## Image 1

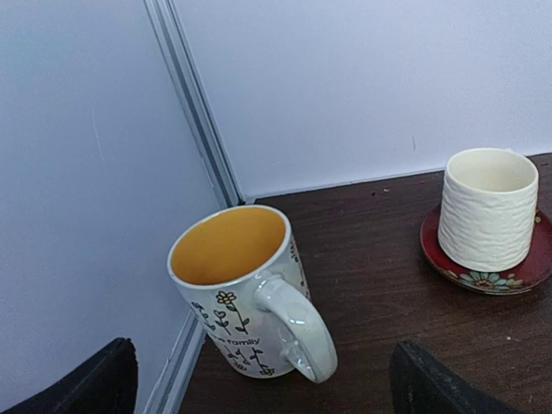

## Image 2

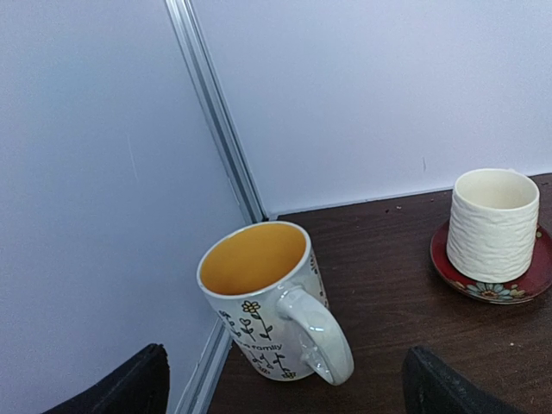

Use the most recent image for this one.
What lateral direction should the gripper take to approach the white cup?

right

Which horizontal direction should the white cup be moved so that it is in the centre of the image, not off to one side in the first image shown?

left

